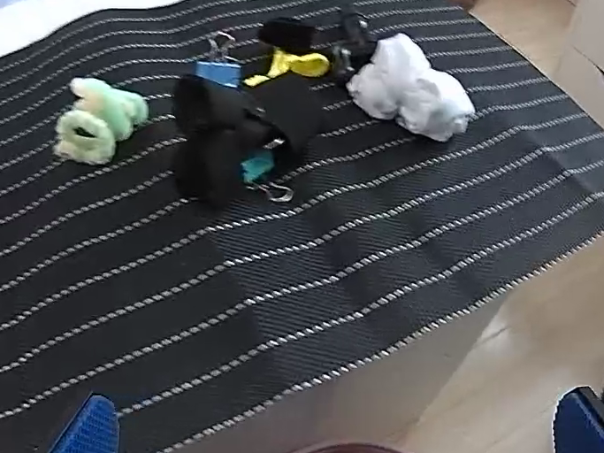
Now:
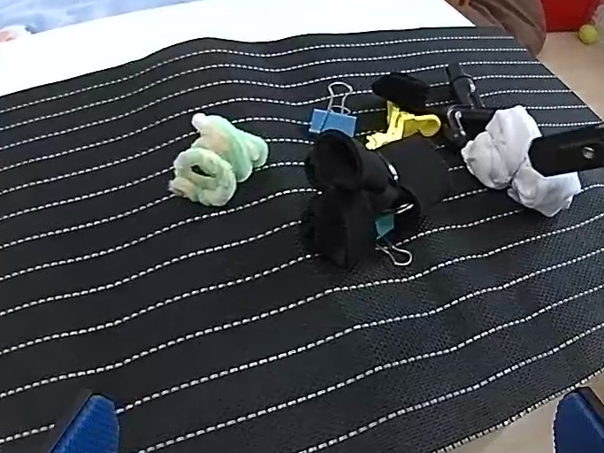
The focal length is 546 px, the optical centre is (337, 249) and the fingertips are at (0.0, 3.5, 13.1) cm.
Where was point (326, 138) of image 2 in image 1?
[183, 82]
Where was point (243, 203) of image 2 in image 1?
[126, 159]
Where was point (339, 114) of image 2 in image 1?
[222, 64]
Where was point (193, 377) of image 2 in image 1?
[77, 325]
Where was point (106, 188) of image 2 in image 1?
[7, 162]
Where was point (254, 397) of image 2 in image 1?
[133, 339]
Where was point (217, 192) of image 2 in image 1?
[98, 151]
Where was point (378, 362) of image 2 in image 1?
[252, 296]
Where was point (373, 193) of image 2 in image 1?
[234, 131]
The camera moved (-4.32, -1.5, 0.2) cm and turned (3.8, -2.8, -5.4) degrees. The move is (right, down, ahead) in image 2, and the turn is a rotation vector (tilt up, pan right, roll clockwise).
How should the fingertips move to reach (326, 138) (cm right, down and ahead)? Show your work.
Match in image 1: (183, 82)
Lens distortion: too large to triangulate
Depth by eye ≈ 22.2 cm
Right of the camera = (x − centre x) × depth ÷ focal length = (326 − 337) × 22.2 ÷ 546 = -0.4 cm
Down from the camera = (y − centre y) × depth ÷ focal length = (138 − 249) × 22.2 ÷ 546 = -4.5 cm
Offset = (right, down, depth) − fingertips = (-0.4, -4.5, 22.2) − (0.0, 3.5, 13.1) = (-0.4, -8.0, 9.1) cm
Between the fingers? no
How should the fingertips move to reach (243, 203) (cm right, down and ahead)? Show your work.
Match in image 1: (126, 159)
Lens distortion: too large to triangulate
Depth by eye ≈ 26.3 cm
Right of the camera = (x − centre x) × depth ÷ focal length = (243 − 337) × 26.3 ÷ 546 = -4.5 cm
Down from the camera = (y − centre y) × depth ÷ focal length = (203 − 249) × 26.3 ÷ 546 = -2.2 cm
Offset = (right, down, depth) − fingertips = (-4.5, -2.2, 26.3) − (0.0, 3.5, 13.1) = (-4.5, -5.7, 13.2) cm
Between the fingers? no
